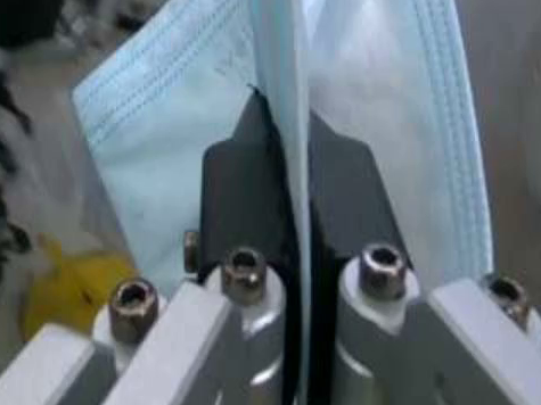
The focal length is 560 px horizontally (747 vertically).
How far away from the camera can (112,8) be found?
0.173 meters

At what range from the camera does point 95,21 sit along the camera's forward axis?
6.67 inches

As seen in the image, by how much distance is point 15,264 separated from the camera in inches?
6.83

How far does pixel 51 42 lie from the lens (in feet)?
0.531

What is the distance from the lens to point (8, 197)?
0.169 m
